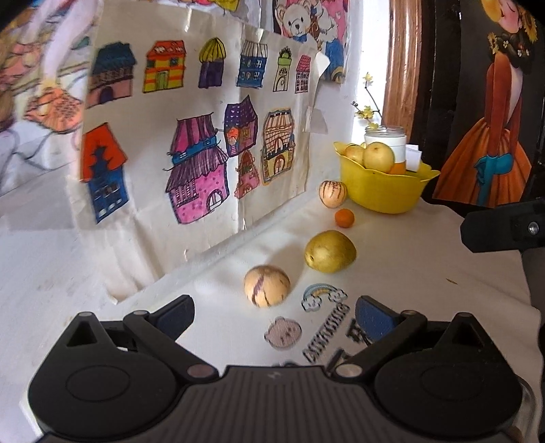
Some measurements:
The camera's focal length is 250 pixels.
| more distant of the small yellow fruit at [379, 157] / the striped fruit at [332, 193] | striped fruit |
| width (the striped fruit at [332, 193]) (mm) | 53 |
